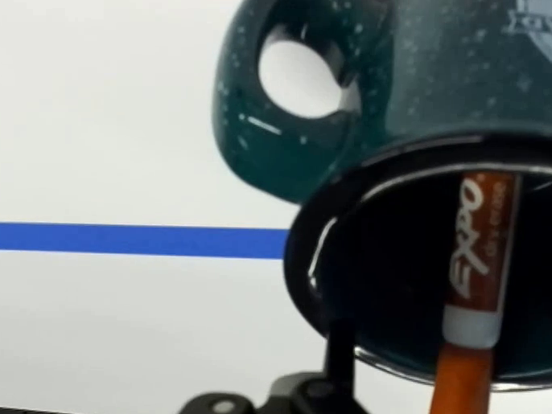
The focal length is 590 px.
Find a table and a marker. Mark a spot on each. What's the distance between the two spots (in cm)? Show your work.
Table: pixel (35, 166), depth ≈ 28.0 cm
Marker: pixel (477, 285), depth ≈ 16.1 cm
Difference in the image plane ≈ 19.3 cm
Depth difference = 28.0 - 16.1 = 11.9 cm
Distance = √(difference in the image plane² + depth difference²) = √(19.3² + 11.9²) = 22.7 cm
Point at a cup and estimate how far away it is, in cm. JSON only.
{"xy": [501, 92], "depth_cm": 11.8}
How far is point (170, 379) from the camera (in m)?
0.45
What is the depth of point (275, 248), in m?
0.30
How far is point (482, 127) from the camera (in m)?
0.11
